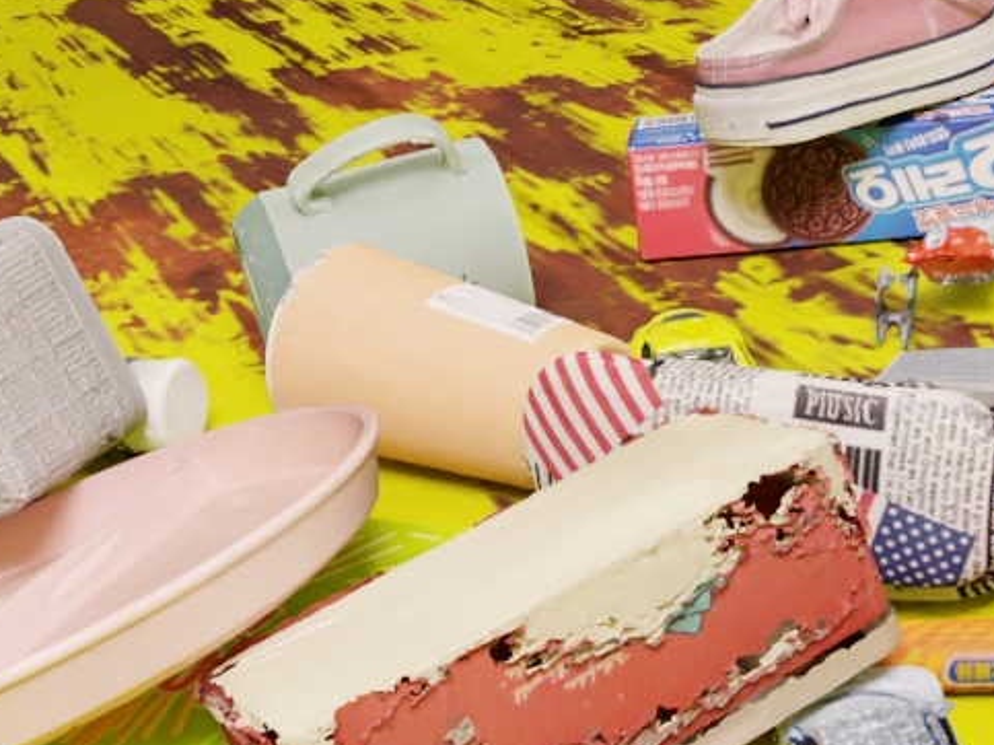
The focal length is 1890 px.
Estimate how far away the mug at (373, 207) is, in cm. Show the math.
Endpoints: (235, 239), (513, 203)
Actual size ≈ 11.4 cm
Size in pixels = √((513 − 235)² + (239 − 203)²) = 280 px
Depth = focal length × actual size / size in pixels = 1890 × 11.4 / 280 = 77.0 cm
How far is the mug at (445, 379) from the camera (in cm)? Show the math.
Endpoints: (336, 247), (624, 354)
Actual size ≈ 11.2 cm
Size in pixels = √((624 − 336)² + (354 − 247)²) = 307 px
Depth = focal length × actual size / size in pixels = 1890 × 11.2 / 307 = 69.0 cm
